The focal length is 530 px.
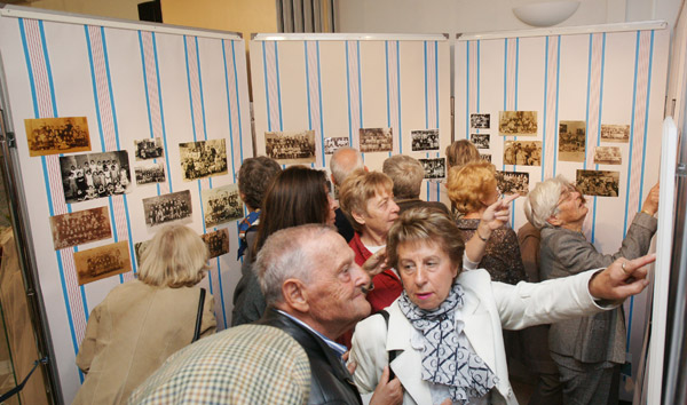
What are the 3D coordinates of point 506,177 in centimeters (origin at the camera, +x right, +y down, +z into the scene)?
(138, -21, 443)

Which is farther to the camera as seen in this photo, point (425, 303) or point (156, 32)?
point (156, 32)

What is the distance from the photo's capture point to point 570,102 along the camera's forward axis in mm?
4086

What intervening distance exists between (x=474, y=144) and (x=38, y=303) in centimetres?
338

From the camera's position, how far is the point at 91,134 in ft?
10.4

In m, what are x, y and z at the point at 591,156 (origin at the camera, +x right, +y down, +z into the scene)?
(1.91, -0.36, 4.06)

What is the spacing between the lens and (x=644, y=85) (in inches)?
150

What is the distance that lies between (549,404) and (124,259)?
292 centimetres

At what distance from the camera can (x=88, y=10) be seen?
8.12 metres

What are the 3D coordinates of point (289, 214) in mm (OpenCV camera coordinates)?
(-271, 60, 2621)

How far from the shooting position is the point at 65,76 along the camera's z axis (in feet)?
9.95

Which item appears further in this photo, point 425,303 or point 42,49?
point 42,49

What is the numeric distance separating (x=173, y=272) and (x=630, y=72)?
345 centimetres

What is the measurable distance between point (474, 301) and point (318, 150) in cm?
263

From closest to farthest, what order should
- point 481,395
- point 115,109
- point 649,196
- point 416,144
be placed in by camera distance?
point 481,395 → point 649,196 → point 115,109 → point 416,144

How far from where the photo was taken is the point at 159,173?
361cm

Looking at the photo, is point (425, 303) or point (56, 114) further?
point (56, 114)

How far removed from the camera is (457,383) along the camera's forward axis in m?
1.94

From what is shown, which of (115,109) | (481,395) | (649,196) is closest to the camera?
(481,395)

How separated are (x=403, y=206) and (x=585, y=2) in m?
3.19

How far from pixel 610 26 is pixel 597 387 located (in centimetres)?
253

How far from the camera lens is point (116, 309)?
260 cm

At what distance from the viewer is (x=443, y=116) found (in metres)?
4.73
